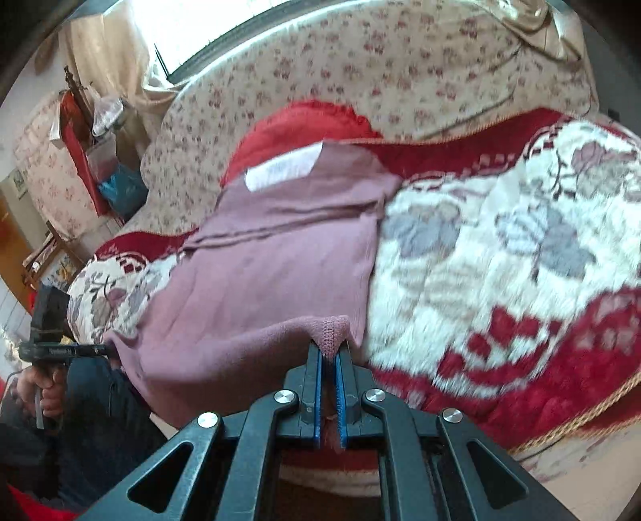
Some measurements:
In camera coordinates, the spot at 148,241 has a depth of 24.2 inches.
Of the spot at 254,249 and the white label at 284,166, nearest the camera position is the spot at 254,249.
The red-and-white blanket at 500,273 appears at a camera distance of 7.4 inches.
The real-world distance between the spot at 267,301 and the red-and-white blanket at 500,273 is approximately 9.5 inches.
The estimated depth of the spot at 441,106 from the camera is 15.9 inches.
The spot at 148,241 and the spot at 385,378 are 29.9 inches apart.
